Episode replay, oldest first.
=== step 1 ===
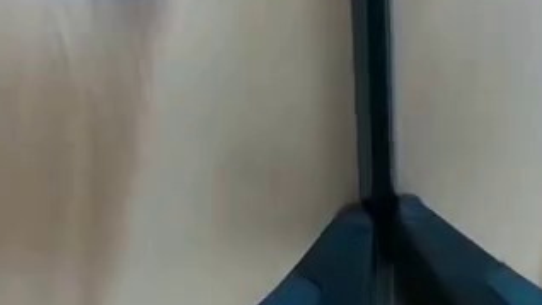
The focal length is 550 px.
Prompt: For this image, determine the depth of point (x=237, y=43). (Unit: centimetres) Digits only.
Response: 9.6

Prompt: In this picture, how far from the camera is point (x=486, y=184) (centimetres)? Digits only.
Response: 10.6

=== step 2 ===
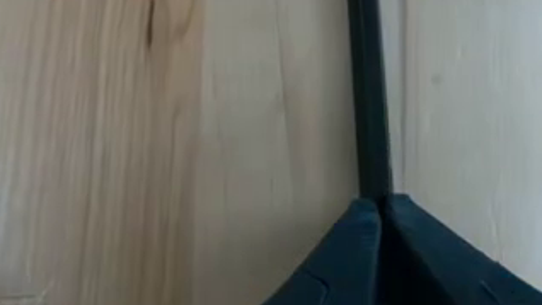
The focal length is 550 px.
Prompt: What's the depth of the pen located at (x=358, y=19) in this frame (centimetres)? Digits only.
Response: 10.1

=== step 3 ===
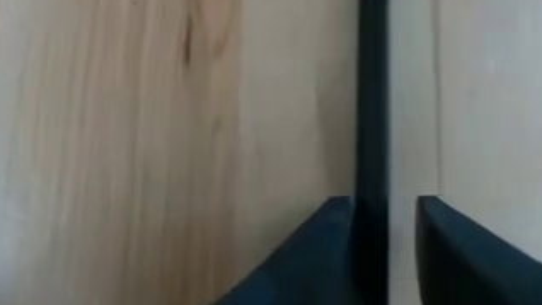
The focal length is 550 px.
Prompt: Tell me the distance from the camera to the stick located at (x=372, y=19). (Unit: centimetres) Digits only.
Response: 10.4

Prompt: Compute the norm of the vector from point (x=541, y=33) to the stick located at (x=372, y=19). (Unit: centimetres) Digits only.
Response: 4.1

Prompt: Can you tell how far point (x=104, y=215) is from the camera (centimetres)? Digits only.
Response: 9.0

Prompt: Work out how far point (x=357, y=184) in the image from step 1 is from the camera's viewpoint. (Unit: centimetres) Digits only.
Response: 10.5

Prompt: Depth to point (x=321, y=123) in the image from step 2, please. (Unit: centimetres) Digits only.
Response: 9.8

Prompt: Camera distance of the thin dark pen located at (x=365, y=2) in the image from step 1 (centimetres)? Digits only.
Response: 9.4

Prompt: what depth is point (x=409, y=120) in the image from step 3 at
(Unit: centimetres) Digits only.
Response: 10.3

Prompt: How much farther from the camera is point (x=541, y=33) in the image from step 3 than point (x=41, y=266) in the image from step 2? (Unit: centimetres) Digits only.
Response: 2.8

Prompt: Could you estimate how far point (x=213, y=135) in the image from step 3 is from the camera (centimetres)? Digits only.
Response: 9.5

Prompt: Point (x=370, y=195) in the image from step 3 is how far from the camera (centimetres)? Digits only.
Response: 10.0

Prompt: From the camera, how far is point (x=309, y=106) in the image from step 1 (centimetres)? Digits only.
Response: 10.0

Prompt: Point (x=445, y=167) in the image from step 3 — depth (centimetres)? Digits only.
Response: 10.5

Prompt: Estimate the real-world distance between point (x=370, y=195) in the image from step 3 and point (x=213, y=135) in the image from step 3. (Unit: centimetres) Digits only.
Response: 3.0

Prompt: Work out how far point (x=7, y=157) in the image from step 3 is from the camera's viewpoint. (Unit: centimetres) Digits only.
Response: 8.8

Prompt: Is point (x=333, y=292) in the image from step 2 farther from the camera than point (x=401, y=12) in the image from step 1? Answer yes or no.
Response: No.

